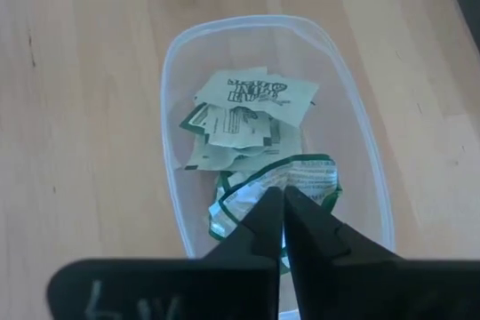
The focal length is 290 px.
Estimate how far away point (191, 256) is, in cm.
16.2
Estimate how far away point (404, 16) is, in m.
0.224
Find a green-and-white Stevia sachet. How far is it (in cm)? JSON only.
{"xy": [318, 181], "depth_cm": 12.1}
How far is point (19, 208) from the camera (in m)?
0.157
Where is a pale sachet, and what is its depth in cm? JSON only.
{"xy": [271, 93], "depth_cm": 15.6}
